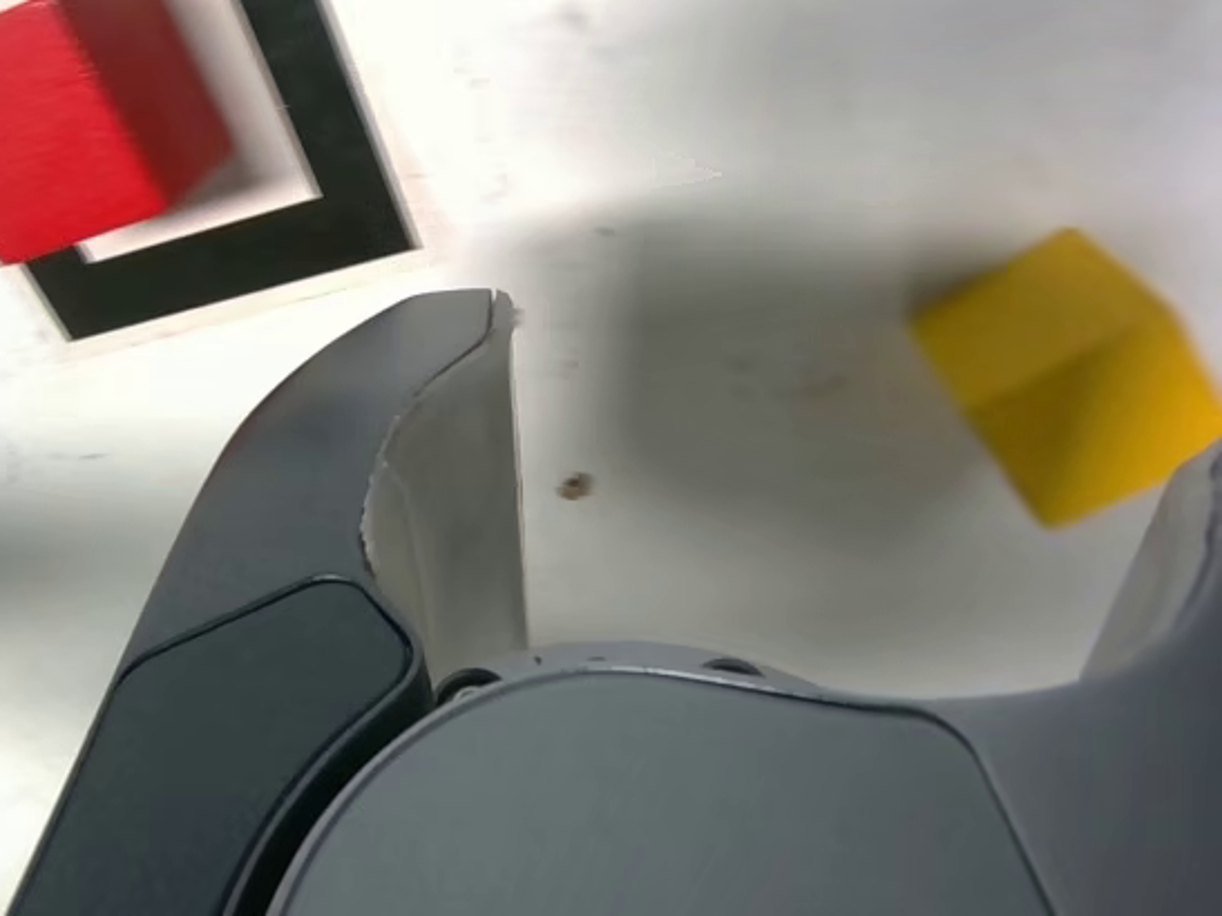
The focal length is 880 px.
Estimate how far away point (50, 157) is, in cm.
15.6
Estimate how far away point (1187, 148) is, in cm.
18.1
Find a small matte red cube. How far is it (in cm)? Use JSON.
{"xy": [63, 117], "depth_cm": 15.2}
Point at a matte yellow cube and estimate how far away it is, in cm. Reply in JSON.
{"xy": [1071, 367], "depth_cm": 16.5}
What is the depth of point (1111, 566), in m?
0.242
